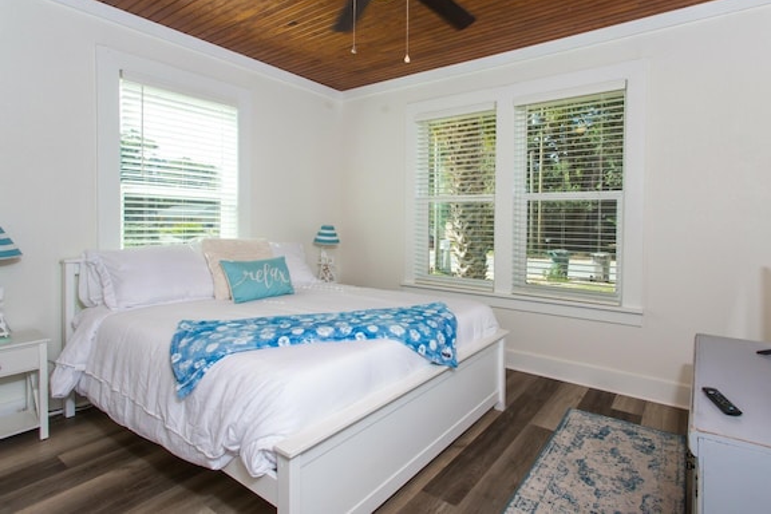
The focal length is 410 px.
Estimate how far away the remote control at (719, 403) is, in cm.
135.3
